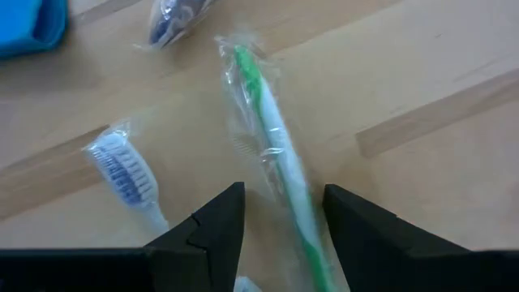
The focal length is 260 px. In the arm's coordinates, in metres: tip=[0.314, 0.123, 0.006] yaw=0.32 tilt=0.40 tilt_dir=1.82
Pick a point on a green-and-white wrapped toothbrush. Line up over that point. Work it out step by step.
Green-and-white wrapped toothbrush: pixel (272, 130)
Spot straight below the gripper: (286, 194)
Error right in the picture ≈ -0.006 m
Error up in the picture ≈ 0.025 m
Picture right, in the arm's axes = (cos(yaw), sin(yaw)) = (cos(0.32), sin(0.32)) = (0.949, 0.315)
Picture up, in the arm's axes = (-sin(yaw), cos(yaw)) = (-0.315, 0.949)
Move = error right × picture right + error up × picture up = -0.006 × (0.949, 0.315) + 0.025 × (-0.315, 0.949) = (-0.014, 0.022) m
Goal = tip + move = (0.314, 0.123) + (-0.014, 0.022) = (0.300, 0.145) m
Length of the move = √((-0.014)² + 0.022²) = 0.026 m
Already lined up (within 0.02 m)? 0.026 ≥ 0.02, so no
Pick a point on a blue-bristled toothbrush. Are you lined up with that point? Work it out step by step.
Blue-bristled toothbrush: pixel (122, 165)
Spot straight below the gripper: (286, 194)
Error right in the picture ≈ -0.059 m
Error up in the picture ≈ 0.012 m
Picture right, in the arm's axes = (cos(yaw), sin(yaw)) = (cos(0.32), sin(0.32)) = (0.949, 0.315)
Picture up, in the arm's axes = (-sin(yaw), cos(yaw)) = (-0.315, 0.949)
Move = error right × picture right + error up × picture up = -0.059 × (0.949, 0.315) + 0.012 × (-0.315, 0.949) = (-0.060, -0.007) m
Goal = tip + move = (0.314, 0.123) + (-0.060, -0.007) = (0.254, 0.116) m
Length of the move = √((-0.060)² + (-0.007)²) = 0.060 m
Lined up (within 0.02 m)? 0.060 ≥ 0.02, so no
